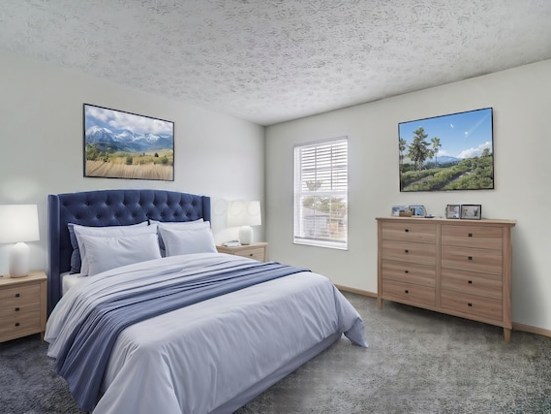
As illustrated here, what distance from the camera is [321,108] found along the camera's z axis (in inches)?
167

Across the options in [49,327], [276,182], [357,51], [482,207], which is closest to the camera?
[49,327]

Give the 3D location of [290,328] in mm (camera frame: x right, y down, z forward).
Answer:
(107, 837, 2103)

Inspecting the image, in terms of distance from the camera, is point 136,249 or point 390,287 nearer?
point 136,249

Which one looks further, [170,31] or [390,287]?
[390,287]

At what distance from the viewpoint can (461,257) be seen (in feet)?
9.71

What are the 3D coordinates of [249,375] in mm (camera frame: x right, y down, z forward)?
(-152, 976, 1759)

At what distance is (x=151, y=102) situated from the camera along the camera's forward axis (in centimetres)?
370

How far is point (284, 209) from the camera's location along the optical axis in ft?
16.4

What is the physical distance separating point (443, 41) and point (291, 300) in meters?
2.39

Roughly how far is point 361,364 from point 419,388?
1.40ft

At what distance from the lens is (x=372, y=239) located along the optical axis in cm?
401

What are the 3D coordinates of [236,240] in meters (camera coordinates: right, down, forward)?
(-0.60, 0.52, 4.66)

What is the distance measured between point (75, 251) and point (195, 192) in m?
1.65

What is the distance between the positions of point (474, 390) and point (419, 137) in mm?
2598

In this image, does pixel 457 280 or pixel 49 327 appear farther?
pixel 457 280

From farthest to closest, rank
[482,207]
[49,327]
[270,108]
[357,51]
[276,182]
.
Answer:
[276,182]
[270,108]
[482,207]
[357,51]
[49,327]

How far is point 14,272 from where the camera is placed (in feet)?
8.41

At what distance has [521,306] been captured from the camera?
2.98 metres

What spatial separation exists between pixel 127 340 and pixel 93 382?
296 millimetres

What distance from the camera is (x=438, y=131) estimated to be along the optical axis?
3.46m

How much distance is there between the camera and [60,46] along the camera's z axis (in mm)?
2588

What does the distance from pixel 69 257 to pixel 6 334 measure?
0.78 m
